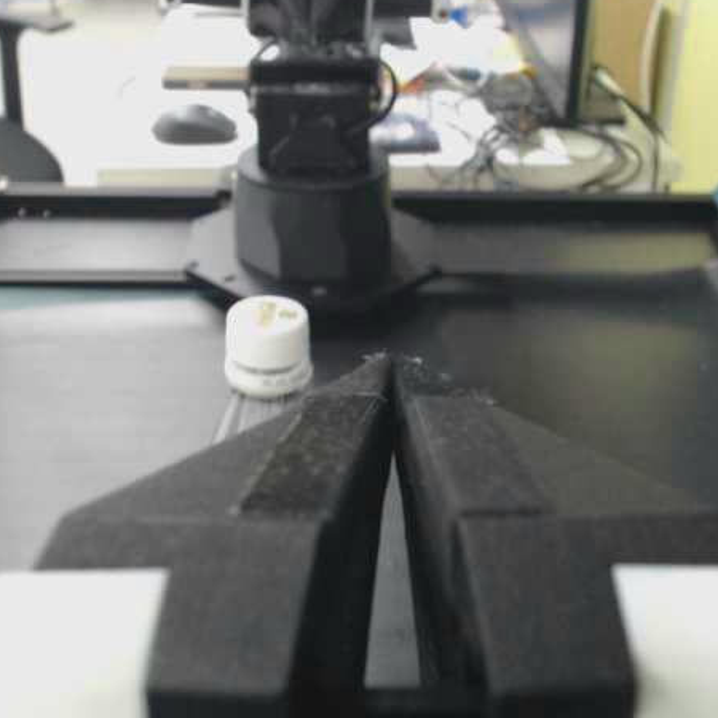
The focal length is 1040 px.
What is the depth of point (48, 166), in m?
1.994
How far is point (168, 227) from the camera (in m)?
0.985
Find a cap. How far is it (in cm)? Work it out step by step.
Position in the image: (270, 343)
Edges: (268, 295), (268, 399)
Apparent size = 399 - 295 = 104 px
Physical size ~ 3.8 cm
Depth = focal length * physical size / apparent size = 1040 * 3.8 / 104 = 38.0 cm
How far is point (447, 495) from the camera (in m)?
0.096
